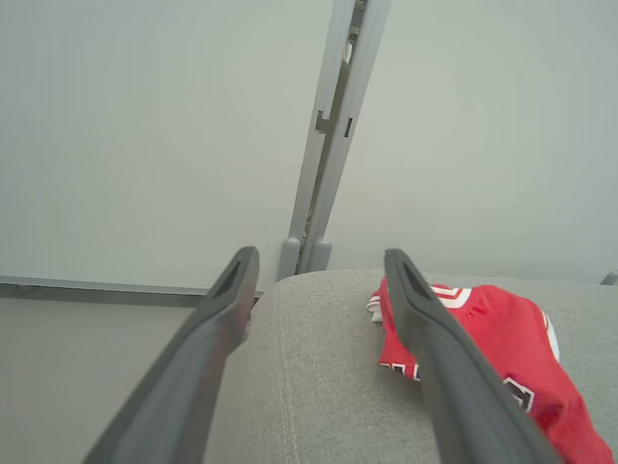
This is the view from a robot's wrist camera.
I'm trying to tell which is farther from the camera, the point at column 351, row 267 or the point at column 332, row 432.
Answer:
The point at column 351, row 267.
dist the point at column 520, row 173 to the point at column 589, row 221?
Answer:
About 30.1 centimeters.
Which object, the point at column 300, row 408 or the point at column 167, row 145, has more distance to the camera?
Answer:
The point at column 167, row 145.
what is distance of the point at column 589, row 221 to the camera
Answer:
About 80.0 centimeters.
What is the Euclidean distance between the point at column 332, row 432 and the point at column 351, row 267?
Answer:
About 52.5 centimeters.
What's the length of the vector from the point at column 166, row 437 to the point at column 300, row 408?
Answer:
About 24.1 centimeters.
What's the distance to the point at column 520, row 173 from the camera position?
Answer:
About 69.1 centimeters.
